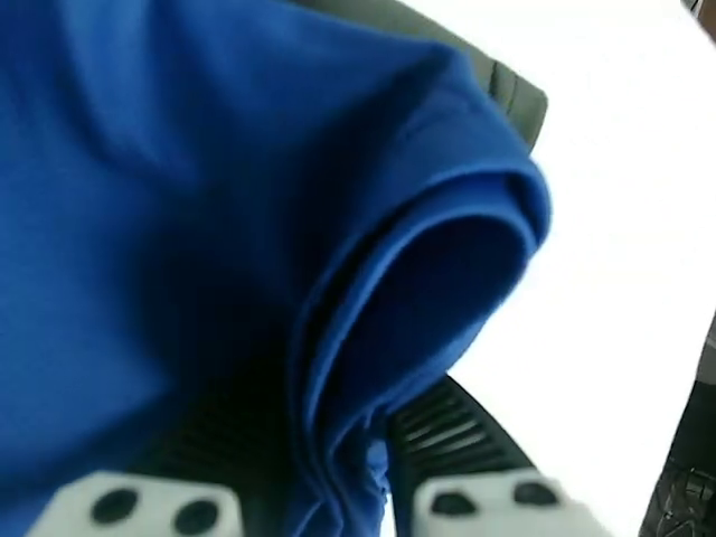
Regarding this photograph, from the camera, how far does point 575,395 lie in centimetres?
26.3

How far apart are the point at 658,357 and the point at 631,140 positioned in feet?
0.415

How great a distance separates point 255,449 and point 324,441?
0.055ft

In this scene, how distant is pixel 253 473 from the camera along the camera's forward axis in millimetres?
83

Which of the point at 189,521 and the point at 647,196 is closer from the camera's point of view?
the point at 189,521

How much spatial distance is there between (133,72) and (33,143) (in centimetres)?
2.4

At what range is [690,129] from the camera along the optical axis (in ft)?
0.919

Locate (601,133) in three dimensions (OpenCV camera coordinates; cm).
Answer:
(11.3, -6.6, 24.7)

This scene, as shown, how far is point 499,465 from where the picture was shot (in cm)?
8.4

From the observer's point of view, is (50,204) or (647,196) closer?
(50,204)

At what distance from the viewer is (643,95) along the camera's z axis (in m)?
0.258

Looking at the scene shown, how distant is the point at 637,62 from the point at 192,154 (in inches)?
9.32

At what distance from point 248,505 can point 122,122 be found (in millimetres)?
76

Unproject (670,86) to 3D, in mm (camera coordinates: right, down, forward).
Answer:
(160, -96, 267)

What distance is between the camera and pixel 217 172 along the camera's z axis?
0.113m

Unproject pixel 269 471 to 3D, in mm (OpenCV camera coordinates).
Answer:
(-17, 34, 85)

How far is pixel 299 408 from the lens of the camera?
0.100 m

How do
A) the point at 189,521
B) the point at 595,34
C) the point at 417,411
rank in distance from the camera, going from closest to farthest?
the point at 189,521
the point at 417,411
the point at 595,34

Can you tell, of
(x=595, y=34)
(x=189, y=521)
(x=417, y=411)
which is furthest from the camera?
(x=595, y=34)

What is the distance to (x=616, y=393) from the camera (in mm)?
279

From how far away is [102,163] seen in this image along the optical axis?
10.3 cm

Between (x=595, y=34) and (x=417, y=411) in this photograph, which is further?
(x=595, y=34)

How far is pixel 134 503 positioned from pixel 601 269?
0.243 meters
